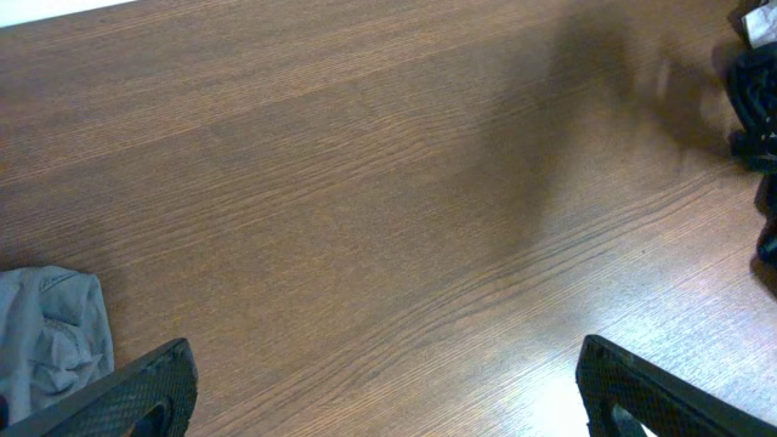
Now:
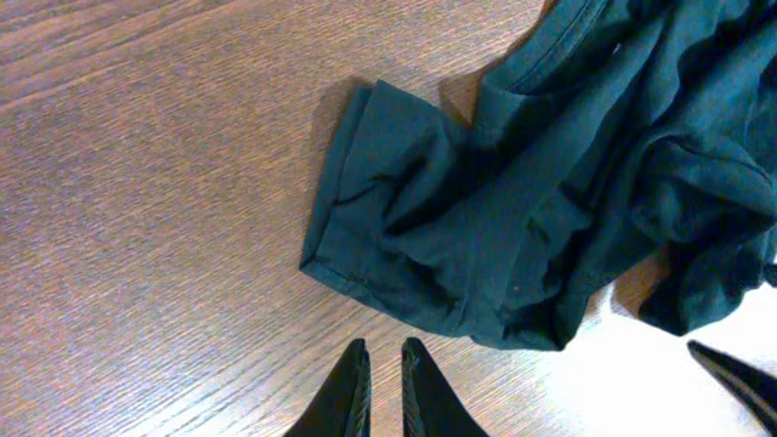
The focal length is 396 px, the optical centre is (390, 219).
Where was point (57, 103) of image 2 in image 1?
[263, 223]
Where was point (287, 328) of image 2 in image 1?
[350, 342]
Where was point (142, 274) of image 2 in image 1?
[283, 304]
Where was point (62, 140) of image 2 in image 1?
[261, 238]
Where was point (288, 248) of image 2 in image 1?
[354, 296]
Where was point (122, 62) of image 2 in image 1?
[290, 207]
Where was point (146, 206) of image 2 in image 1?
[290, 270]
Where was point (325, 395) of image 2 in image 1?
on the gripper
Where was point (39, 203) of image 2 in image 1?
[246, 266]
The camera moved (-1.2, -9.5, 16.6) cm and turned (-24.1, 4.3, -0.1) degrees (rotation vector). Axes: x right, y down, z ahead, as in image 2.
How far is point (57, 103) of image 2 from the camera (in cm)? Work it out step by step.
In image 1: (263, 223)
Lens distortion: small
Corrected for the turn = (263, 223) rotated by (24.1, -4.3, 0.1) degrees = (216, 44)
Disparity in x = 216 - 57 = 159 px
Pixels from centre = 216 - 390 = -174 px
Depth = (focal length * move right - pixels from centre * move ahead) / disparity = (396 * (-1.2) - (-174) * 16.6) / 159 = (-475.2 - (-2888.4)) / 159 = 2413.2 / 159 = 15.2 cm
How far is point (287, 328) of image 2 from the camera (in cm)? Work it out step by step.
In image 1: (350, 342)
Lens distortion: small
Corrected for the turn = (350, 342) rotated by (24.1, -4.3, 0.1) degrees = (321, 172)
Disparity in y = 172 - 328 = -156 px
Pixels from centre = 172 - 219 = -47 px
Depth = (focal length * move down - pixels from centre * move ahead) / disparity = (396 * (-9.5) - (-47) * 16.6) / (-156) = (-3762 - (-780.2)) / (-156) = -2981.8 / (-156) = 19.1 cm
